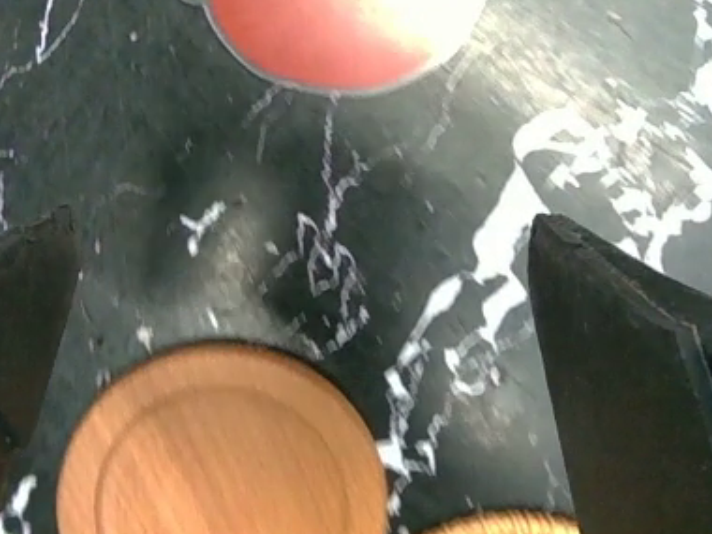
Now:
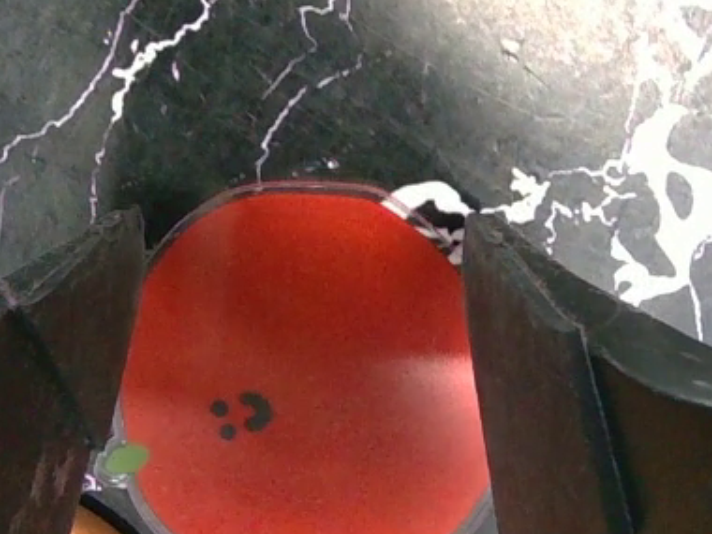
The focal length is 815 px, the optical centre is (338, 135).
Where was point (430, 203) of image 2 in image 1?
[564, 131]
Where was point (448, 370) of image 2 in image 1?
hidden
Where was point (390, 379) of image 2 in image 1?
hidden
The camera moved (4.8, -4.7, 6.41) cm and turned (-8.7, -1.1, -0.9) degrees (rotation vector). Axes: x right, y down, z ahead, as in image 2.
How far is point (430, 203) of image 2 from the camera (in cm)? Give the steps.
Same point in image 1: (564, 131)
Lens distortion: small
With the camera's turn undone = (564, 131) rotated by (8.7, 1.1, 0.9) degrees = (585, 10)
Shift in y = 10 − 203 = -193 px
Pixels from centre = 10 − 135 = -125 px
Depth = (focal length × move down − pixels from centre × move ahead) / shift = (815 × (-4.7) − (-125) × 6.41) / (-193) = (-3830.5 − (-801.25)) / (-193) = -3029.25 / (-193) = 15.7 cm
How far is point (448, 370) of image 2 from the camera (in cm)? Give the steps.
Same point in image 1: hidden, so can't triangulate
Depth by eye ≈ 15.4 cm
